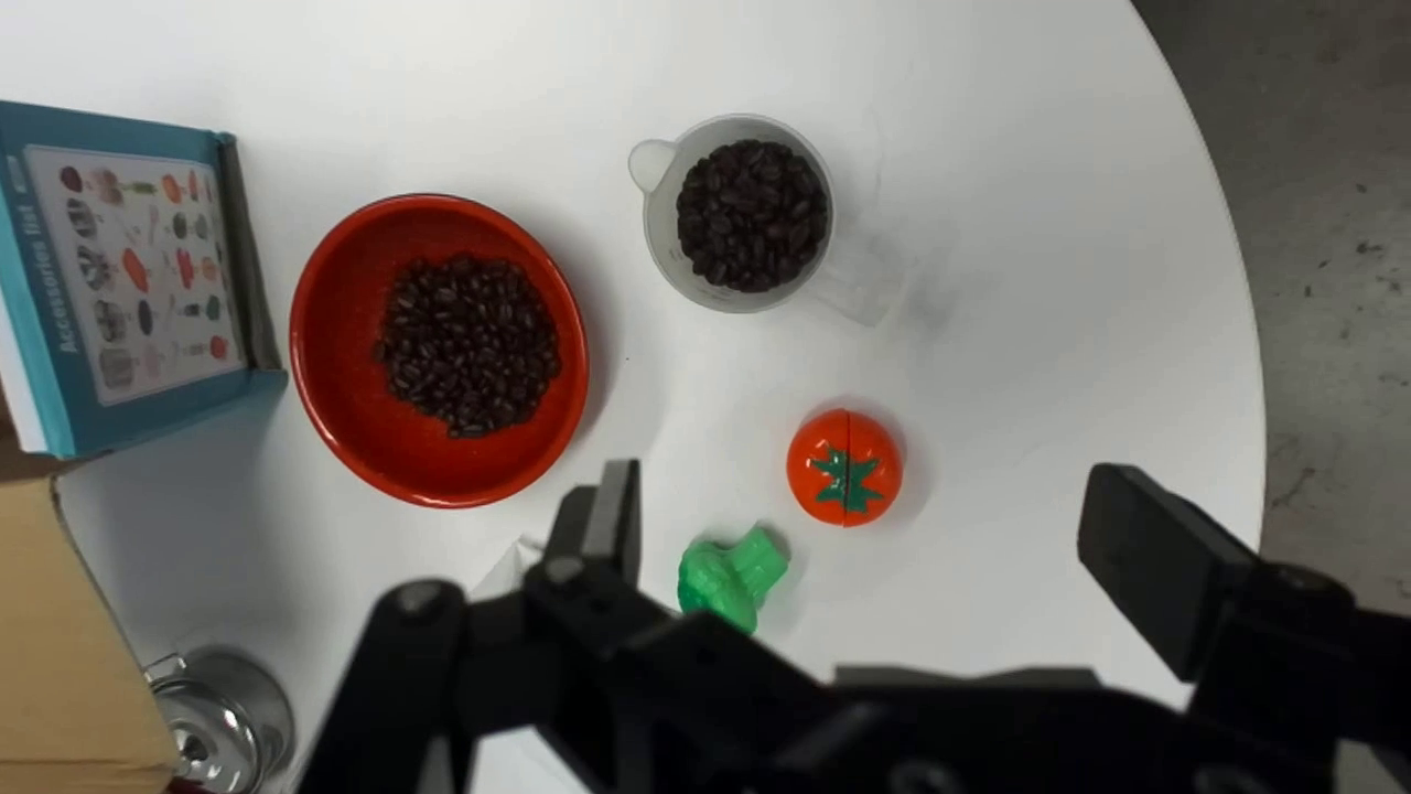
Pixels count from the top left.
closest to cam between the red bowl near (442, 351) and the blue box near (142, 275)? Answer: blue box
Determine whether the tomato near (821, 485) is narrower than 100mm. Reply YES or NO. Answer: YES
